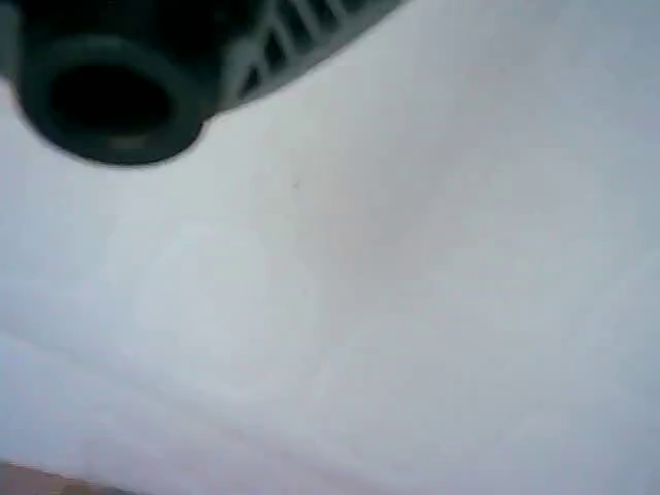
(1) Has the surface at (183, 419) got more than 500 millimeters of space between it and the camera? Write 1 for yes and 0 for no.
Solution: 0
(2) Report the depth value at the surface at (162, 425). Measure in mm. Number only.
Solution: 269
(3) How far apart are the surface at (162, 425) and the surface at (183, 419) in real space, point to point in mm? Number only.
Solution: 12
